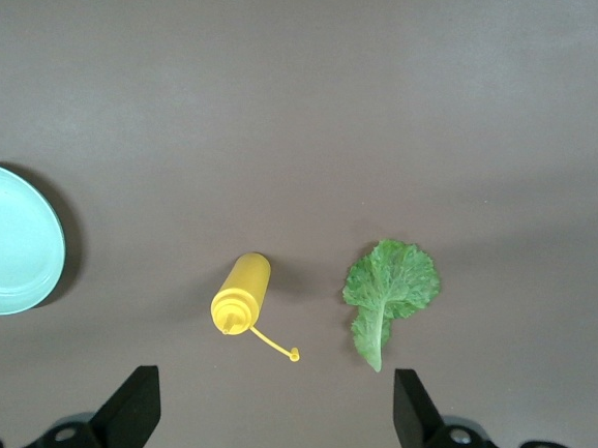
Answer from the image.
I'd like to know which is nearer the camera: point (576, 270) or point (136, 383). Point (136, 383).
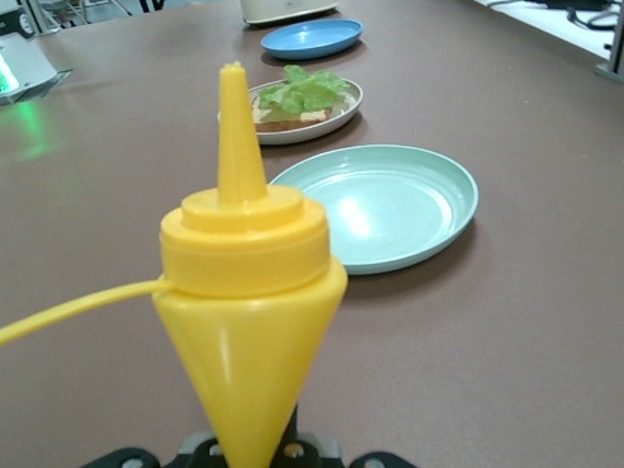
I'd like to know which is nearer the camera: point (487, 173) or point (301, 81). Point (487, 173).
